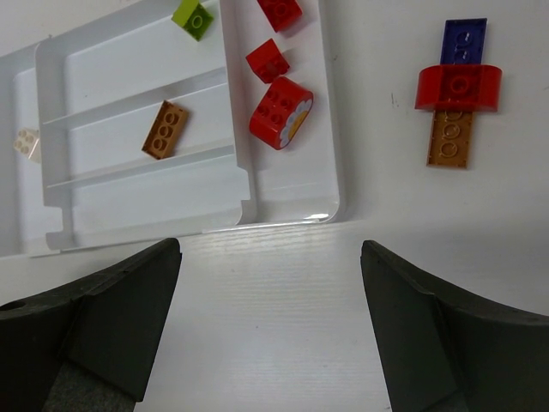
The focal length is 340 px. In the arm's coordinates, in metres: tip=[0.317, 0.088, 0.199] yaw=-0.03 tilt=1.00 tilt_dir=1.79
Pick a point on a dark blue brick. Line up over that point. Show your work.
Dark blue brick: at (464, 34)
Where the gripper would land: (345, 238)
Error right in the image ≈ 0.106 m
Error up in the image ≈ 0.173 m
Image right, in the arm's axes = (cos(yaw), sin(yaw)) = (cos(-0.03), sin(-0.03)) = (1.000, -0.030)
Image up, in the arm's axes = (-sin(yaw), cos(yaw)) = (0.030, 1.000)
Move = error right · image right + error up · image up = 0.106 · (1.000, -0.030) + 0.173 · (0.030, 1.000) = (0.111, 0.170) m
Goal = tip + move = (0.317, 0.088) + (0.111, 0.170) = (0.428, 0.258) m
Distance to move = √(0.111² + 0.170²) = 0.203 m
Lined up before the move (within 0.02 m)? 0.203 ≥ 0.02, so no
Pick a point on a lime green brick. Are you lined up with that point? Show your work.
Lime green brick: at (191, 16)
Where the gripper would land: (345, 238)
Error right in the image ≈ -0.153 m
Error up in the image ≈ 0.233 m
Image right, in the arm's axes = (cos(yaw), sin(yaw)) = (cos(-0.03), sin(-0.03)) = (1.000, -0.030)
Image up, in the arm's axes = (-sin(yaw), cos(yaw)) = (0.030, 1.000)
Move = error right · image right + error up · image up = -0.153 · (1.000, -0.030) + 0.233 · (0.030, 1.000) = (-0.146, 0.238) m
Goal = tip + move = (0.317, 0.088) + (-0.146, 0.238) = (0.171, 0.326) m
Distance to move = √((-0.146)² + 0.238²) = 0.279 m
Lined up (within 0.02 m)? 0.279 ≥ 0.02, so no
